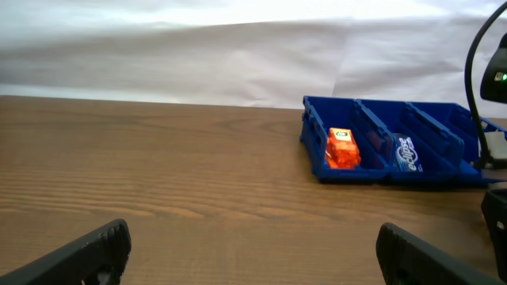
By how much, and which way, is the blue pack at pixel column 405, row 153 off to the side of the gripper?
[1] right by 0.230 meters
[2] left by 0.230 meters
[1]
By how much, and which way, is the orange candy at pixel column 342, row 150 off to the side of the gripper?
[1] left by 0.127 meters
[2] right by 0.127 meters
[2]
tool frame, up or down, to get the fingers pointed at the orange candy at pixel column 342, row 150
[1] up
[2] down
[2]
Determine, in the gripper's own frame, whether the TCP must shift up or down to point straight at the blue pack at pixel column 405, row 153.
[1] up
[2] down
[2]
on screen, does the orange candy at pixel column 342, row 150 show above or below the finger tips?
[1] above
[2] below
[1]
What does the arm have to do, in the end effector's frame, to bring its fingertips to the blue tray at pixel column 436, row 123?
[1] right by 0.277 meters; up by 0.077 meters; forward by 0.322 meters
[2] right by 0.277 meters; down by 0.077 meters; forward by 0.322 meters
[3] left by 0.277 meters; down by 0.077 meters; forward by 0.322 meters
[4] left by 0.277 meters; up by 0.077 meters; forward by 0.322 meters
[2]
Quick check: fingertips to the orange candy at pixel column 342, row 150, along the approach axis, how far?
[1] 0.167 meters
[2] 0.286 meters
[2]
